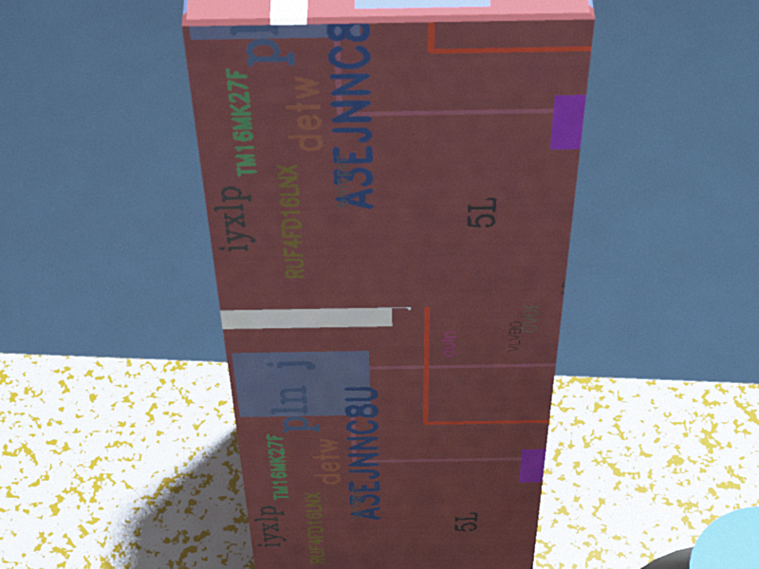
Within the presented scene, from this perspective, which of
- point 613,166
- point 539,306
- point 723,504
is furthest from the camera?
point 613,166

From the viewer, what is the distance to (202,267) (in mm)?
1765

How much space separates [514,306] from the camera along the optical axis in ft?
1.107

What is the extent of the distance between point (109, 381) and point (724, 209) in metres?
1.402

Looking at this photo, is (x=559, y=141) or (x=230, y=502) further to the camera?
(x=230, y=502)

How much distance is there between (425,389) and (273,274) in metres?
0.049

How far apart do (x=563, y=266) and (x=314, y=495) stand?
9.6cm

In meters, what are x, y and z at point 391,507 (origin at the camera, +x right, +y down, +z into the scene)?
(0.003, 0.053, 0.394)

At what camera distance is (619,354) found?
168.4 centimetres

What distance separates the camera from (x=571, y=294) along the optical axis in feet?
5.692

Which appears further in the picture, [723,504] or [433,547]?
[723,504]

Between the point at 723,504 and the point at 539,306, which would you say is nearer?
the point at 539,306

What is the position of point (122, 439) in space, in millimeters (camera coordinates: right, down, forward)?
(-73, 44, 474)

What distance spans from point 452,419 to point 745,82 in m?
1.644

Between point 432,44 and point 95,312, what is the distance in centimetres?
147.7

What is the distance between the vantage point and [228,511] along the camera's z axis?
0.458 metres

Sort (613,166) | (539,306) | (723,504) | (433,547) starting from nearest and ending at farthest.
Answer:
1. (539,306)
2. (433,547)
3. (723,504)
4. (613,166)

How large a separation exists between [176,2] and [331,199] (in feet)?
5.828

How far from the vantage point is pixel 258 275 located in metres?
0.329

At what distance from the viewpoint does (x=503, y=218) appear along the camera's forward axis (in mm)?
317

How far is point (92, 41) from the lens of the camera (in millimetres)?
1998

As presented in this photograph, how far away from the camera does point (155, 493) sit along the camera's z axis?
462mm

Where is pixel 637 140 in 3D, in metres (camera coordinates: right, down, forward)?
(0.290, -0.162, 1.878)
